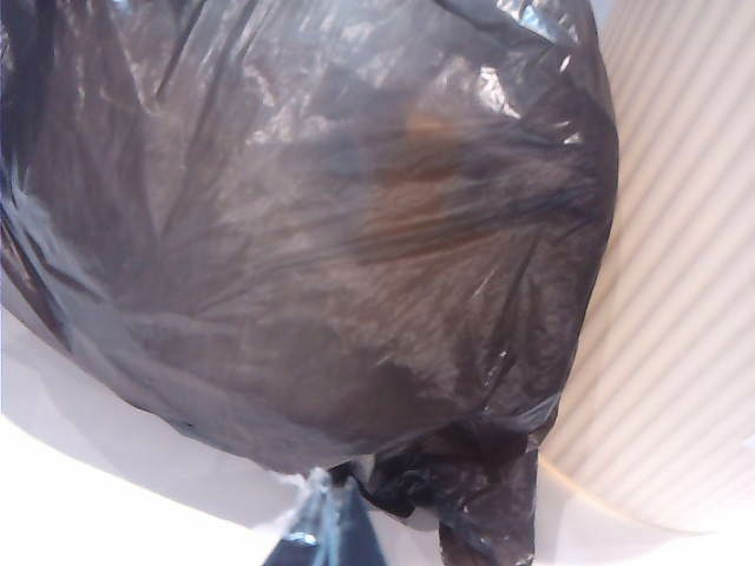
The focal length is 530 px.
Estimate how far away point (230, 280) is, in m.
0.169
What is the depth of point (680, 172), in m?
0.188
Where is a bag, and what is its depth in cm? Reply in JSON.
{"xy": [320, 224], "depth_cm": 16.7}
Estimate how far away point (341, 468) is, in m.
0.219
